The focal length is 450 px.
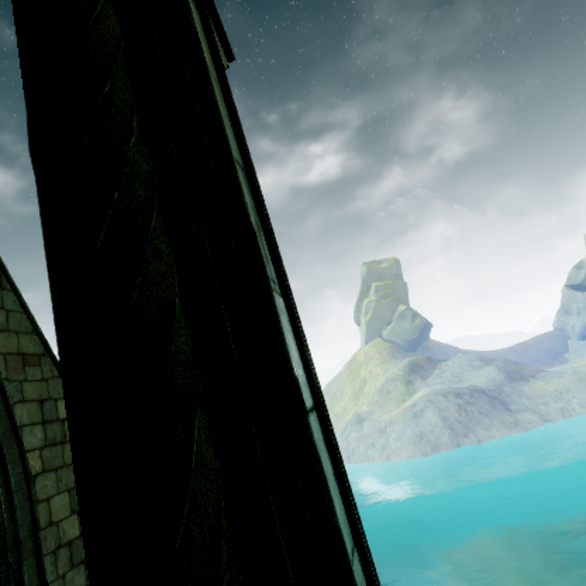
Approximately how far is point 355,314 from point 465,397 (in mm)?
35486

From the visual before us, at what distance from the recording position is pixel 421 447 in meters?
41.1

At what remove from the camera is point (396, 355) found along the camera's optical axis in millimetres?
67008

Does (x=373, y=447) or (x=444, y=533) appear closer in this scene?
(x=444, y=533)

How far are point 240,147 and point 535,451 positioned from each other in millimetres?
40855

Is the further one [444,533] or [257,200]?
[444,533]

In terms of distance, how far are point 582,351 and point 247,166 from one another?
7311 centimetres

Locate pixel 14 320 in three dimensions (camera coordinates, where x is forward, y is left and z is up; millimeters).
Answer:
(5679, 3745, -356)

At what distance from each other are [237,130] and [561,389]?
1942 inches

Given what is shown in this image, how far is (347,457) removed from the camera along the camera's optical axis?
47034 mm

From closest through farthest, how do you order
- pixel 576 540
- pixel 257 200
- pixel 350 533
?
1. pixel 350 533
2. pixel 257 200
3. pixel 576 540

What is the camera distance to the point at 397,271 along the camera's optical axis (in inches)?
3096

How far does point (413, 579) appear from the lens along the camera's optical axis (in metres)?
30.1

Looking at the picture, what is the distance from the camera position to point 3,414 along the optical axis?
5.17 metres

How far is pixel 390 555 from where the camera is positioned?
105ft

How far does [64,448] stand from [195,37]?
19.6 ft

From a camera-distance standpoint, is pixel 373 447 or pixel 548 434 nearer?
pixel 548 434

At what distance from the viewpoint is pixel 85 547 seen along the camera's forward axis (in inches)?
54.7

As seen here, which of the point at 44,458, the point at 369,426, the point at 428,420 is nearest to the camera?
the point at 44,458

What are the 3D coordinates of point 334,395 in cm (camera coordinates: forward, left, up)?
(7189, -584, -1544)

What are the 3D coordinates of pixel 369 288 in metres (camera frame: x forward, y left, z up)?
(78.73, -12.45, 1.20)

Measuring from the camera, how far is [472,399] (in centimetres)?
4414

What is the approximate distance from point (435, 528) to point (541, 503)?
6.99 m
